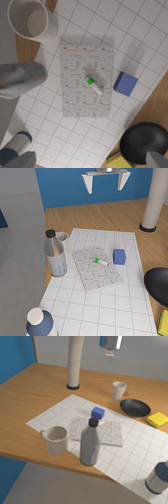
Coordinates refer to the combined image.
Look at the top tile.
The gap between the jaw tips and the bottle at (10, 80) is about twenty-one centimetres.
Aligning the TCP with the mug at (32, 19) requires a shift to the left.
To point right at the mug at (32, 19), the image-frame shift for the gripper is up.
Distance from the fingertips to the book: twenty-nine centimetres.
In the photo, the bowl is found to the right of the gripper.
